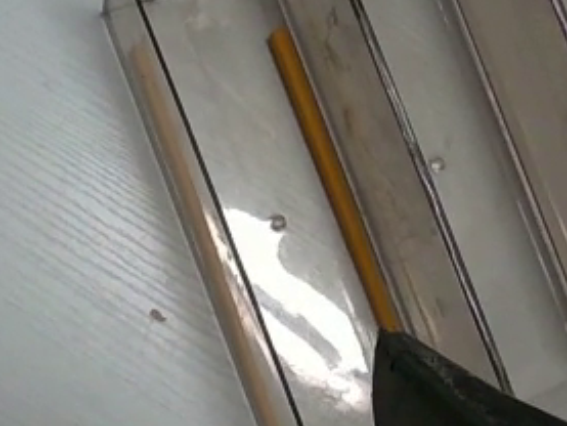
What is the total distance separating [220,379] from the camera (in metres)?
0.330

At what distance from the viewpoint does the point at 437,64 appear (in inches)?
15.09

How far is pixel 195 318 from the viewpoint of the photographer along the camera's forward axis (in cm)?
33.1

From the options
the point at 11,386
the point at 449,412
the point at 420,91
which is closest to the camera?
the point at 449,412

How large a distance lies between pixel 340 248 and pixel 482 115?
94mm

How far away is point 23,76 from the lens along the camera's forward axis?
12.86 inches

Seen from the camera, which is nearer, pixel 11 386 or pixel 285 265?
pixel 11 386

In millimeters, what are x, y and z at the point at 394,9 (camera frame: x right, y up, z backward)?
(49, 92, -382)

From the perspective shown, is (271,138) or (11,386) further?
(271,138)

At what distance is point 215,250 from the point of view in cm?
32.9

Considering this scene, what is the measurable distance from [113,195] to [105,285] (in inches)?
1.48

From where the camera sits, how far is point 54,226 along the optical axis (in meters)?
0.320

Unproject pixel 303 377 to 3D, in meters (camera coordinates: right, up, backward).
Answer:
(0.008, -0.070, -0.340)

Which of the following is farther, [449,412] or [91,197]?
[91,197]

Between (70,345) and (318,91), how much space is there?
0.499 feet

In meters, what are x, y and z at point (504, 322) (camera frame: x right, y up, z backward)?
(0.097, -0.049, -0.372)

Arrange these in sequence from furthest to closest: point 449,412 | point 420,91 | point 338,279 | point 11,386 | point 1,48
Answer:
point 420,91
point 338,279
point 1,48
point 11,386
point 449,412

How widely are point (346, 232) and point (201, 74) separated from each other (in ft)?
0.303

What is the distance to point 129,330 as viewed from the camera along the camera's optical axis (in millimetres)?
322

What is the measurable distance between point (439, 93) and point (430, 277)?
10.0 centimetres

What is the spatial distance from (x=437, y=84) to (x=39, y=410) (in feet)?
0.744

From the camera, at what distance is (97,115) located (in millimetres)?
333

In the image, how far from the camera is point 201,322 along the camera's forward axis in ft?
1.088
